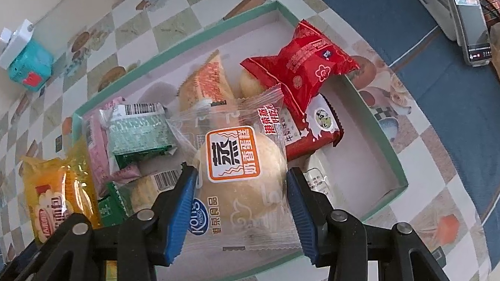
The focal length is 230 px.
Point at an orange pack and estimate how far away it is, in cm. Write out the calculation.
Position in the image: (208, 80)
Opposite edges: (178, 91), (225, 75)
Span in pixels = √((225 − 178)² + (91 − 75)²) = 50 px
Physical span ≈ 4.2 cm
Depth = focal length × physical span ÷ span in pixels = 230 × 4.2 ÷ 50 = 19.3 cm
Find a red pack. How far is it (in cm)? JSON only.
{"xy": [301, 63], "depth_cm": 16.3}
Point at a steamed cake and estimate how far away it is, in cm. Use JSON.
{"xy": [241, 165], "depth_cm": 11.2}
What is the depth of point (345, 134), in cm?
19.1
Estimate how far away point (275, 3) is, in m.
0.24
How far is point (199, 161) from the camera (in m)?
0.12
